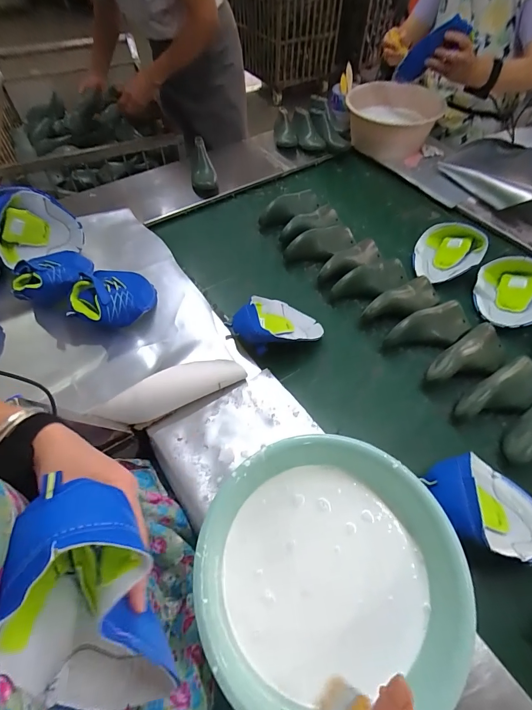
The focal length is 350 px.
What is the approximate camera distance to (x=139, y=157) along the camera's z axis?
1202 mm

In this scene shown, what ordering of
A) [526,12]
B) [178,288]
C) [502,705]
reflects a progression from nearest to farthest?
1. [502,705]
2. [178,288]
3. [526,12]

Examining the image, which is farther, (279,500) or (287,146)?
(287,146)

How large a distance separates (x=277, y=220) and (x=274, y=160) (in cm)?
29.1

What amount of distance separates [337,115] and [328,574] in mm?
1485

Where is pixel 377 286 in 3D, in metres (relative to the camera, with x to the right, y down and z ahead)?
(0.254, -0.156, 0.796)

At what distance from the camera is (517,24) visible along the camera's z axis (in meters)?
1.054

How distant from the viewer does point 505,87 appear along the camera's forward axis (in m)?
1.146

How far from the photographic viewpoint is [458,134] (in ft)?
4.177

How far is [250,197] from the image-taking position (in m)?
1.042

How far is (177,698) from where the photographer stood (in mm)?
334

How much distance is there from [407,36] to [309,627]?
1.647 metres

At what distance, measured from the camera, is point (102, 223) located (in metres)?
0.920

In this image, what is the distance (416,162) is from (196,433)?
3.903ft

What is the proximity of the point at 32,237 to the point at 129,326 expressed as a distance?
1.072 feet

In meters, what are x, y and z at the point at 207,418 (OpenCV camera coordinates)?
(-0.104, 0.112, 0.615)

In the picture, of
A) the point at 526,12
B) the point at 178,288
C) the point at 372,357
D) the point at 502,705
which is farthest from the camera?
the point at 526,12

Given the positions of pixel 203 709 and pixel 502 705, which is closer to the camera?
pixel 203 709

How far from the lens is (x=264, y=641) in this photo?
40.3cm

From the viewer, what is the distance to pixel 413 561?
1.470 feet

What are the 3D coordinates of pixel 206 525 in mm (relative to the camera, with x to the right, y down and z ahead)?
(-71, 204, 418)

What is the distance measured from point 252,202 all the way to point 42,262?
0.589m

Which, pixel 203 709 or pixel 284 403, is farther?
pixel 284 403
